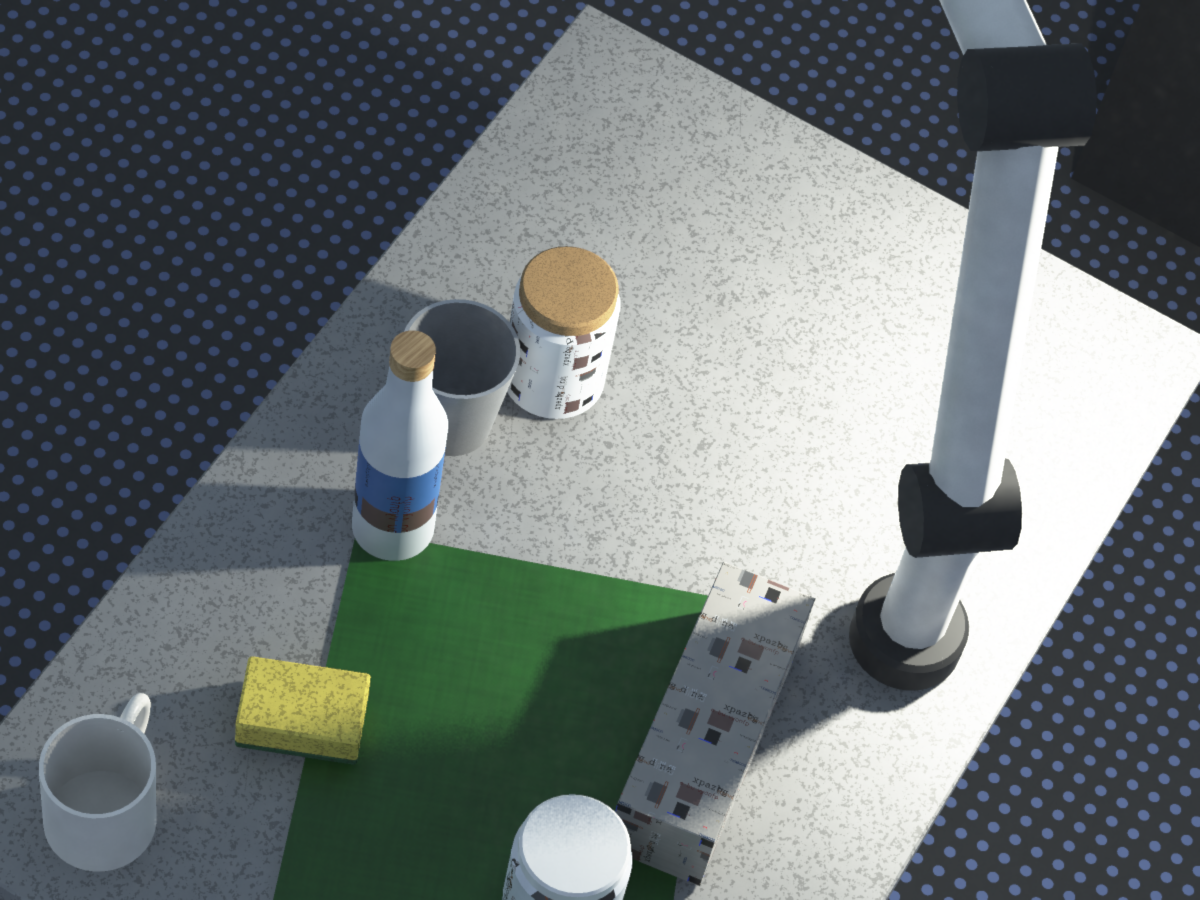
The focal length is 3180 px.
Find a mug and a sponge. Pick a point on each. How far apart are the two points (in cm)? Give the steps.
Mug: at (100, 788), depth: about 217.3 cm
Sponge: at (302, 710), depth: about 218.6 cm
Offset in the image plane: about 14.7 cm
Depth offset = 218.6 - 217.3 = 1.3 cm
Total distance = sqrt(offset in the image plane^2 + depth offset^2) = sqrt(14.7^2 + 1.3^2) = 14.8 cm
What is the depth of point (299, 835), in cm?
217.3
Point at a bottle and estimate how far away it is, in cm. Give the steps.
Position in the image: (400, 455)
Opposite edges: (359, 440), (444, 449)
Span in pixels = sqrt((444 - 359)^2 + (449 - 440)^2) = 85 px
Actual span: about 5.9 cm
Depth = focal length * actual span / span in pixels = 3180 * 5.9 / 85 = 220.7 cm
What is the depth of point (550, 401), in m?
2.351
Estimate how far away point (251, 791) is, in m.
2.189
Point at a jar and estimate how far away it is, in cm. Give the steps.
Position in the image: (569, 853)
Opposite edges: (512, 847), (630, 847)
Span in pixels = 630 - 512 = 118 px
Actual span: about 7.8 cm
Depth = focal length * actual span / span in pixels = 3180 * 7.8 / 118 = 210.2 cm
